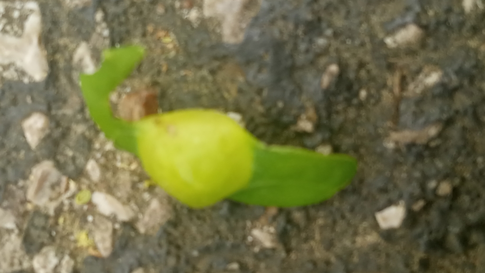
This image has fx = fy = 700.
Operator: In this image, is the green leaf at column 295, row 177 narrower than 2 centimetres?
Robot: yes
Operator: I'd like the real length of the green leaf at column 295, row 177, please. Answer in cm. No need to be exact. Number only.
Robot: 2
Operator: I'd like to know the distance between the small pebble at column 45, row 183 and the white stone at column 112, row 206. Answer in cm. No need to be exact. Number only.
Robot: 1
